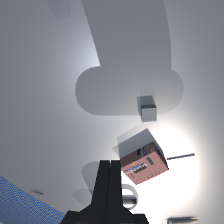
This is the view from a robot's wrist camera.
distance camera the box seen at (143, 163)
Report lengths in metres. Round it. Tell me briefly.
0.26m or so.
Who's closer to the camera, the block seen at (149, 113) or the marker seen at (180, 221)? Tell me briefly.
It's the block.
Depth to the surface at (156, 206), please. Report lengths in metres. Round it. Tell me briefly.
Roughly 0.36m.
